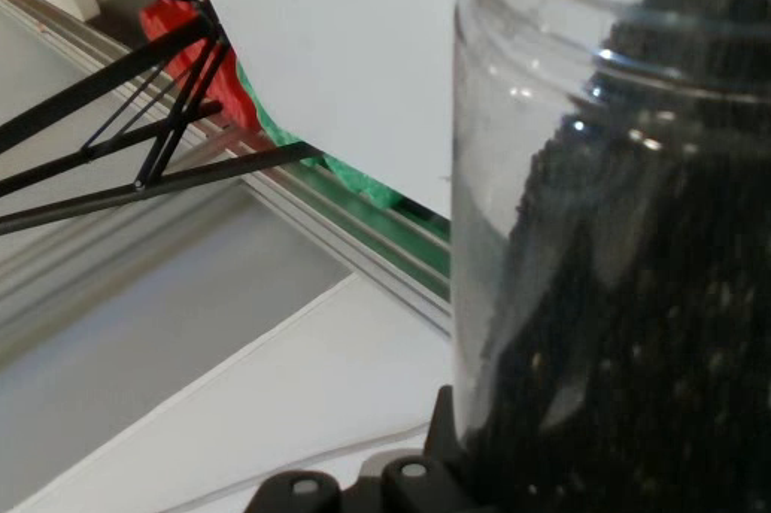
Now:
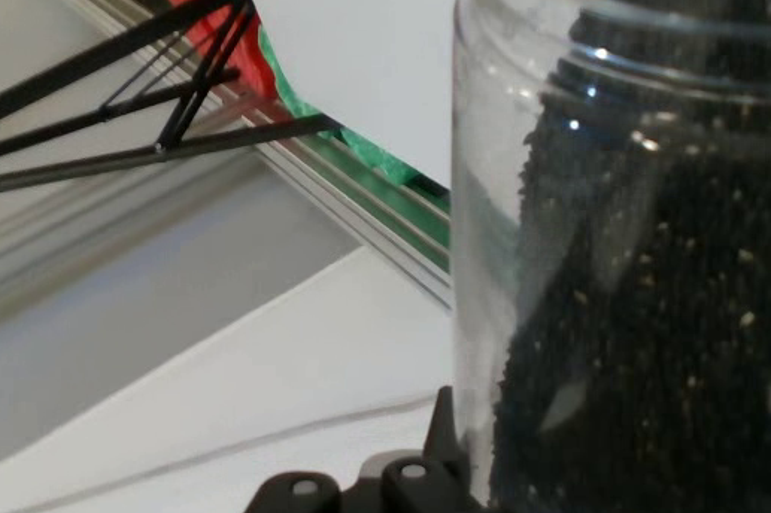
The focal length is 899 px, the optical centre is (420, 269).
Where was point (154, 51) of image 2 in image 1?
[133, 87]
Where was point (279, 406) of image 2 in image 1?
[277, 441]
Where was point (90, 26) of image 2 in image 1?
[71, 66]
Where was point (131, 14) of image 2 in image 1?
[111, 52]
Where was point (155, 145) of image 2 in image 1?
[136, 182]
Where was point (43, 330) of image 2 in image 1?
[37, 377]
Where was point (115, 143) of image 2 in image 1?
[101, 183]
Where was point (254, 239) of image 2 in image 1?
[244, 271]
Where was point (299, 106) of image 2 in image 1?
[281, 136]
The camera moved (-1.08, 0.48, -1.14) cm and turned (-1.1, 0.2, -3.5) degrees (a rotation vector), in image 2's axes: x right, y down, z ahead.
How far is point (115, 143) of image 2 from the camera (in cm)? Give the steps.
In image 1: (101, 183)
Lens distortion: small
With the camera's turn undone = (101, 183) rotated by (1.1, -0.2, 3.5) degrees = (103, 146)
Parallax in x = 103 - 115 = -12 px
Pixels from centre = 103 - 420 = -317 px
Depth = (focal length * move right - pixels from centre * move ahead) / parallax = (899 * (-1.08) - (-317) * (-1.14)) / (-12) = (-970.92 - 361.38) / (-12) = -1332.3 / (-12) = 111.0 cm
